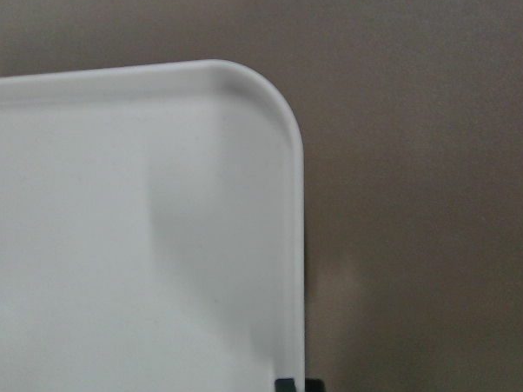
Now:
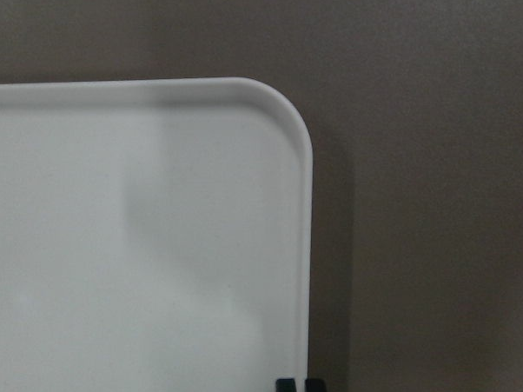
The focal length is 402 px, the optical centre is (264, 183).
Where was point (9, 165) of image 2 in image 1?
out of view
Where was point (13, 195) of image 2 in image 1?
out of view
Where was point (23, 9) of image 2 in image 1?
out of view
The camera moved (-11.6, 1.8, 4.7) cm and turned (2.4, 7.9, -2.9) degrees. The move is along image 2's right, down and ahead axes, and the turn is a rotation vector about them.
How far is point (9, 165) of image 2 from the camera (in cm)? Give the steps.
In image 1: out of view, so can't triangulate
Depth by eye ≈ 20.9 cm
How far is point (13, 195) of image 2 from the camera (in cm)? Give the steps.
In image 1: out of view, so can't triangulate
Depth by eye ≈ 20.9 cm
